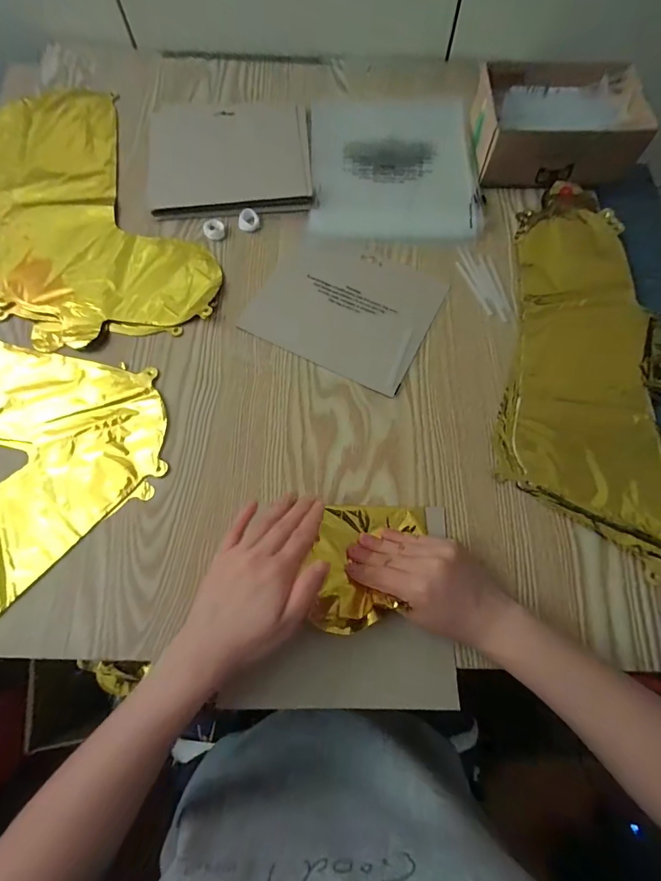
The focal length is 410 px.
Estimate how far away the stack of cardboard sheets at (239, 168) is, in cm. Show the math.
Edges: (148, 160), (311, 160)
Physical size: about 21.0 cm
Size in pixels = 311 - 148 = 163 px
Depth = focal length * physical size / size in pixels = 410 * 21.0 / 163 = 52.8 cm
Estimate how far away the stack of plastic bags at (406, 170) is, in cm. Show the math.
Edges: (311, 170), (475, 170)
Physical size: about 21.1 cm
Size in pixels = 475 - 311 = 164 px
Depth = focal length * physical size / size in pixels = 410 * 21.1 / 164 = 52.8 cm
